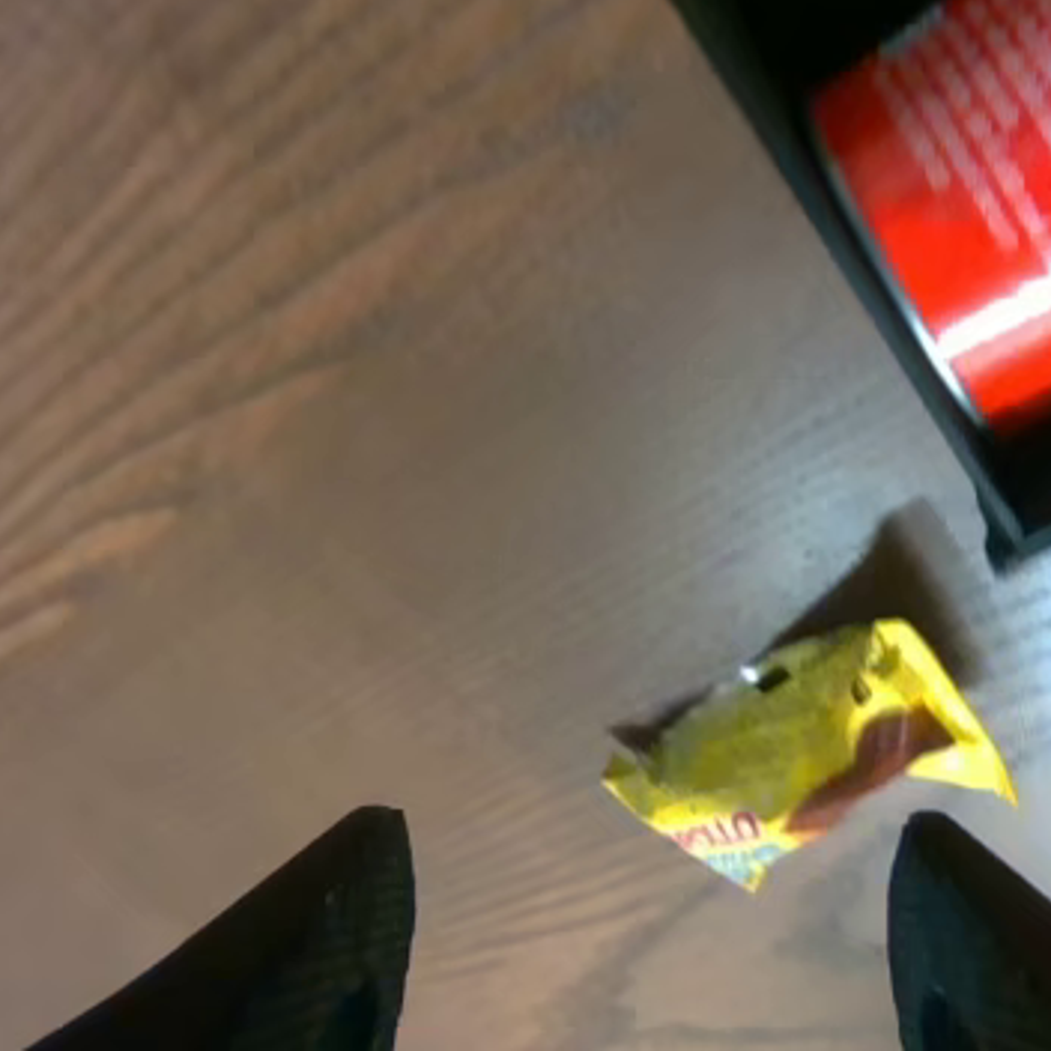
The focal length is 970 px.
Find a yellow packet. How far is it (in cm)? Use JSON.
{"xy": [738, 771], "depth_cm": 23.9}
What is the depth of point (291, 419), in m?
0.256
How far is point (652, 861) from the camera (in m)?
0.292
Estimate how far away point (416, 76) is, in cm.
21.1
